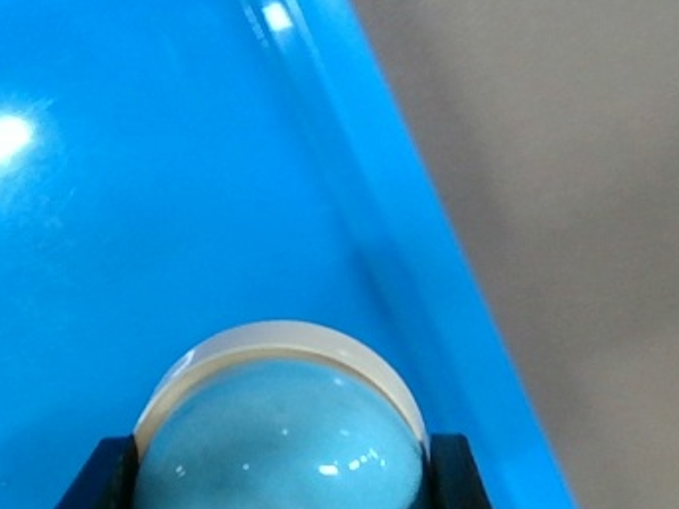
the bell at (x=279, y=506) z distance from camera = 5 inches
the point at (x=297, y=227) camera depth = 8 inches
depth to the point at (x=474, y=210) = 9 inches
the point at (x=618, y=111) vs the point at (x=366, y=85) nearer = the point at (x=366, y=85)
